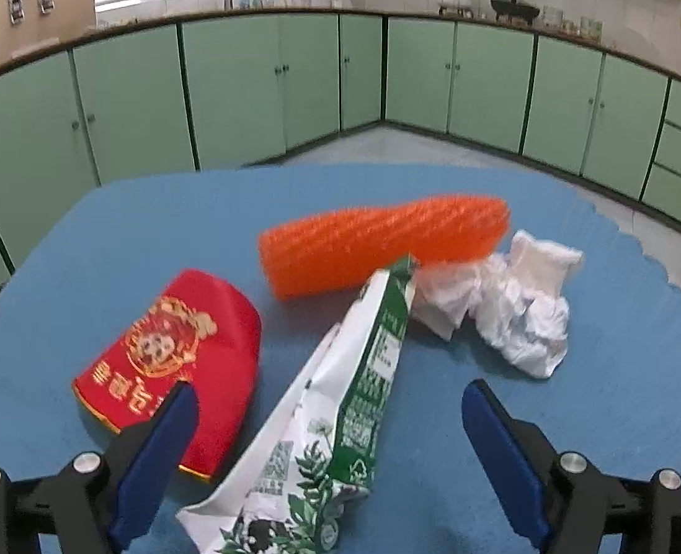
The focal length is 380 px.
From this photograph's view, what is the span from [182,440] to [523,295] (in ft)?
0.531

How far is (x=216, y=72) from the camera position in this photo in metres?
1.342

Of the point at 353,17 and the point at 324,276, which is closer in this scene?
the point at 324,276

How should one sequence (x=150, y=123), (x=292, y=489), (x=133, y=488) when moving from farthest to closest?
(x=150, y=123) > (x=292, y=489) > (x=133, y=488)

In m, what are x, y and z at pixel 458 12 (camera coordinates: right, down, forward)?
(0.735, -1.634, 1.861)

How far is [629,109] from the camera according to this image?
1.342 meters

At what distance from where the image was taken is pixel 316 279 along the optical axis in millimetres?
193

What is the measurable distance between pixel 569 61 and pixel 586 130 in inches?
14.52

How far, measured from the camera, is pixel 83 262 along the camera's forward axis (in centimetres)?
26.8

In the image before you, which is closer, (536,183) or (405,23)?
(536,183)

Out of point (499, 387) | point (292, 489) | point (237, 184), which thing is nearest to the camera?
point (292, 489)

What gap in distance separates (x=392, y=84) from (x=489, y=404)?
2461 millimetres

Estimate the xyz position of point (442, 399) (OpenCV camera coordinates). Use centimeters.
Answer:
(4.8, 5.8, 16.9)

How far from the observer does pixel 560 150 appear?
171.7 cm

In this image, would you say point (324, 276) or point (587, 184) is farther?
point (587, 184)

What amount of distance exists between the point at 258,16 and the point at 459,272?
65.63 inches

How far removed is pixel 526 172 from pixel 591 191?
1763 millimetres

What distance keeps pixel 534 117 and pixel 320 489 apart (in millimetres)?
2137

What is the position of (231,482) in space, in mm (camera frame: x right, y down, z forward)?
(-35, 65, 105)

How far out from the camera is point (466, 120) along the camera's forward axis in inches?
78.78

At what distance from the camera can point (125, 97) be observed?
110.7cm

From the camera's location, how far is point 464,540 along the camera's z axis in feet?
0.374

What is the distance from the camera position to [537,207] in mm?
323
